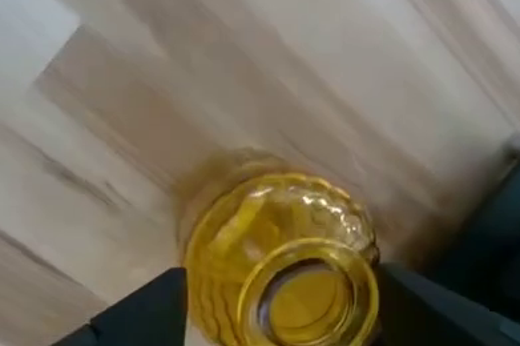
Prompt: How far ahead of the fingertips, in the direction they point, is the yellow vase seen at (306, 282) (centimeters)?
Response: ~0.8 centimeters

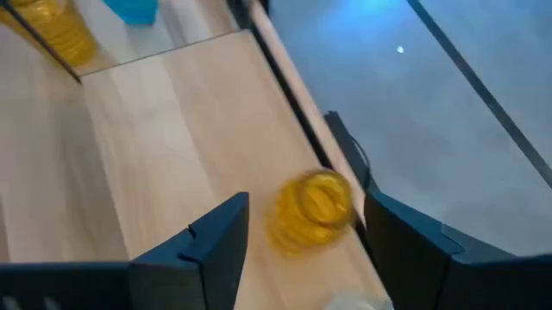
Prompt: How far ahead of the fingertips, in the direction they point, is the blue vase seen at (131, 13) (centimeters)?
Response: ~31.1 centimeters

